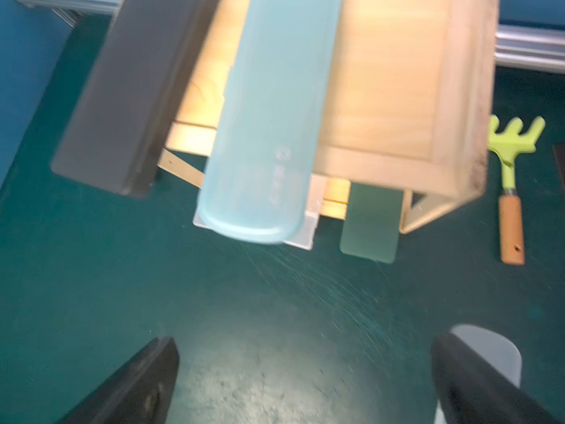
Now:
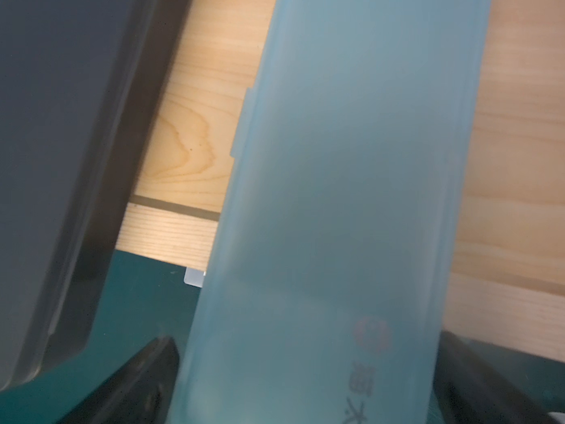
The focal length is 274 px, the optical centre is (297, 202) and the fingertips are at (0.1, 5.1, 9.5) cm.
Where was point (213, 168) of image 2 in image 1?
[217, 105]
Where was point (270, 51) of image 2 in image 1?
[241, 49]
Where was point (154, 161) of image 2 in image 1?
[187, 104]
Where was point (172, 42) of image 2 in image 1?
[200, 45]
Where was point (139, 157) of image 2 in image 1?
[180, 100]
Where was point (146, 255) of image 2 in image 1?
[181, 147]
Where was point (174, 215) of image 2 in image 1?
[195, 128]
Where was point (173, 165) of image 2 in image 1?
[197, 105]
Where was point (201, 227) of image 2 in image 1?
[209, 132]
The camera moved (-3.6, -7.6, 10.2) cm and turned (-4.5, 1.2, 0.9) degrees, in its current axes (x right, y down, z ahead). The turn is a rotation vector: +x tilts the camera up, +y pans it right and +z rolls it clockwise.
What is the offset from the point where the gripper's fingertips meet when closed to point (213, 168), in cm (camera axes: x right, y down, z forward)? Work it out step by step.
Same point in image 1: (217, 105)
Lens distortion: small, but non-square pixels can throw off triangulation
Estimated depth ≈ 11.4 cm
Right of the camera = (x - centre x) · depth / focal length = (213 - 297) · 11.4 / 274 = -3.5 cm
Down from the camera = (y - centre y) · depth / focal length = (168 - 202) · 11.4 / 274 = -1.4 cm
Offset = (right, down, depth) - fingertips = (-3.5, -1.4, 11.4) - (0.1, 5.1, 9.5) = (-3.6, -6.5, 1.9) cm
Between the fingers? no
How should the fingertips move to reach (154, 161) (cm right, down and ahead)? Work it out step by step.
Same point in image 1: (187, 104)
Lens distortion: small, but non-square pixels can throw off triangulation
Estimated depth ≈ 11.7 cm
Right of the camera ≈ -6.1 cm
Down from the camera ≈ -1.6 cm
Offset = (right, down, depth) - fingertips = (-6.1, -1.6, 11.7) - (0.1, 5.1, 9.5) = (-6.2, -6.7, 2.2) cm
Between the fingers? no
